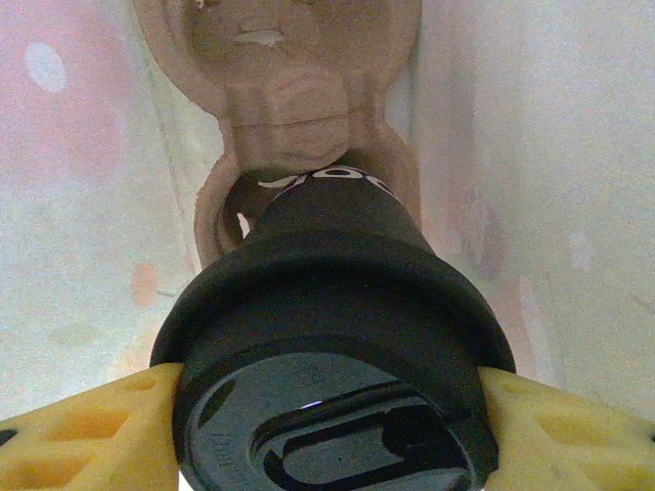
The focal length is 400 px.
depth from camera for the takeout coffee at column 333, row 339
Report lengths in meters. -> roughly 0.066 meters
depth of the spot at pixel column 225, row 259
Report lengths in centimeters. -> roughly 8.1 centimeters
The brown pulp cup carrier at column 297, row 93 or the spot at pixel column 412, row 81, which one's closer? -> the brown pulp cup carrier at column 297, row 93
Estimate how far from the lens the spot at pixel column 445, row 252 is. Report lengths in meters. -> roughly 0.223 meters
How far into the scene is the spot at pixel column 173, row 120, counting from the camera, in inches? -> roughly 7.3 inches
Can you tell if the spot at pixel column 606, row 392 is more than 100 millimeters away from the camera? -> yes
